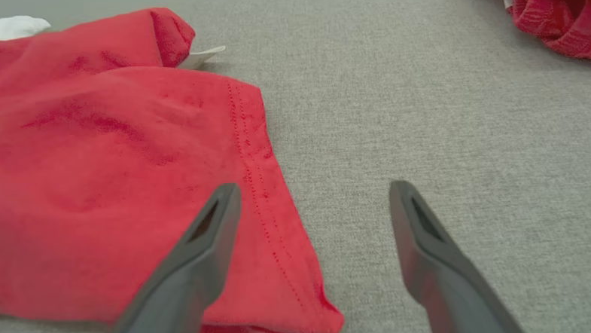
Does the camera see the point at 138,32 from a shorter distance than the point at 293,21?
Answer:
Yes
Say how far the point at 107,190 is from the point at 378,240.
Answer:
About 11.9 centimetres
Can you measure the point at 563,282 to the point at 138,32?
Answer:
About 23.9 centimetres
